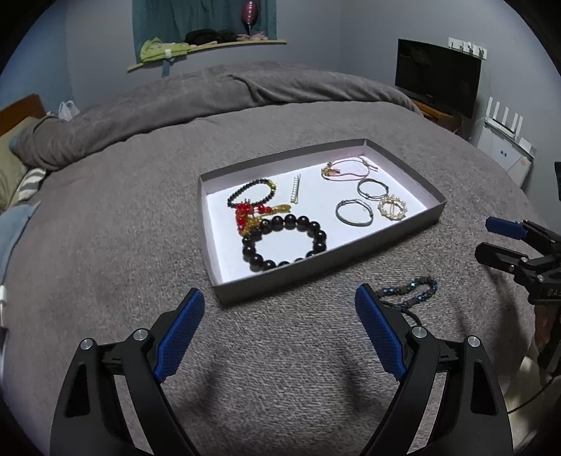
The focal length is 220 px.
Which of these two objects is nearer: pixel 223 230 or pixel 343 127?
pixel 223 230

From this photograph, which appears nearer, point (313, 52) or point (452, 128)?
point (452, 128)

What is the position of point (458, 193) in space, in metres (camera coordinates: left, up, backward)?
(-0.314, 0.069, -0.281)

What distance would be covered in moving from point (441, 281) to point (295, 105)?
0.661m

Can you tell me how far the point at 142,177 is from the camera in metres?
0.360

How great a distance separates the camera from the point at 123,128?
0.531m

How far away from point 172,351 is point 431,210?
271 mm

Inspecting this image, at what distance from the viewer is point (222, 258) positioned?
0.221m

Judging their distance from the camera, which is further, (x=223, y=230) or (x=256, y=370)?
(x=223, y=230)

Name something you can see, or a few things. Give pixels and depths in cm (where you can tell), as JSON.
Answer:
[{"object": "black TV", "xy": [437, 81], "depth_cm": 89.6}, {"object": "wall shelf", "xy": [207, 47]}, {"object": "dark blue beaded bracelet", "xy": [415, 289]}, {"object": "large black bead bracelet", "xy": [285, 241]}, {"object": "grey bed cover", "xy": [122, 218], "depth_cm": 27.6}, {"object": "shallow grey tray", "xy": [435, 212], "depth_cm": 21.7}]

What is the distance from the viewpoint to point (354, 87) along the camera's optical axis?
67.6 centimetres

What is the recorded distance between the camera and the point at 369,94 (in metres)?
0.694

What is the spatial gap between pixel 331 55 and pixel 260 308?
2737mm

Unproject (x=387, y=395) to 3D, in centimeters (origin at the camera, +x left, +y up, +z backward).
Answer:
(-8.0, -12.3, -11.3)

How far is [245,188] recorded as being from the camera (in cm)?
30.4

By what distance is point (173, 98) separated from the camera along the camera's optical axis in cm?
56.5

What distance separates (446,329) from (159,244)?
0.330 meters

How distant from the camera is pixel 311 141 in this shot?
0.414 metres
